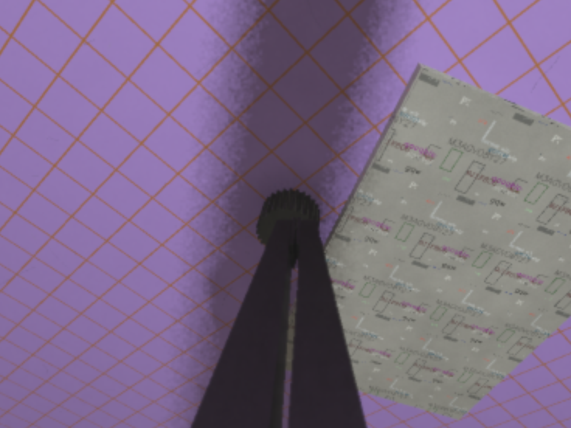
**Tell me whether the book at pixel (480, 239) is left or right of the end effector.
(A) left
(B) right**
(B)

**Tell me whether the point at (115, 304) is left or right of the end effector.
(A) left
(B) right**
(A)

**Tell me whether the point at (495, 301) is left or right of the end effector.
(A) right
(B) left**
(A)

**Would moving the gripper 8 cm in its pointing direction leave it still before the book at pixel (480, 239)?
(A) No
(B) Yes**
(A)

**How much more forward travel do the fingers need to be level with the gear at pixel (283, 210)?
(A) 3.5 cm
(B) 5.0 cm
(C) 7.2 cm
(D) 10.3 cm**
(A)

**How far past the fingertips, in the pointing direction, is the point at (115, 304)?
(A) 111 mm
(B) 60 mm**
(B)

